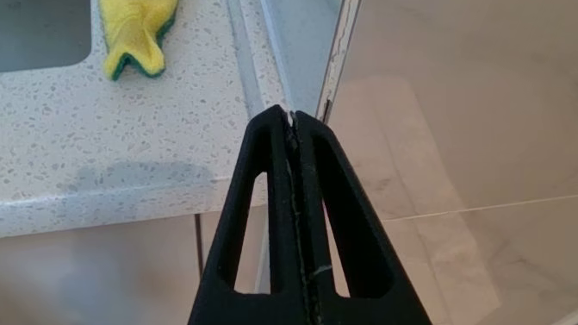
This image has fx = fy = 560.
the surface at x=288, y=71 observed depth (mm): 290
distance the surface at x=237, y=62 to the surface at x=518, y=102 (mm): 181
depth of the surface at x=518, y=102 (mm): 255
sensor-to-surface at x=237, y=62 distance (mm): 366
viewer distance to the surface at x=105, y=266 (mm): 394
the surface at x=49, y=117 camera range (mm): 329
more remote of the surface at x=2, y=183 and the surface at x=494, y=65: surface at x=2, y=183
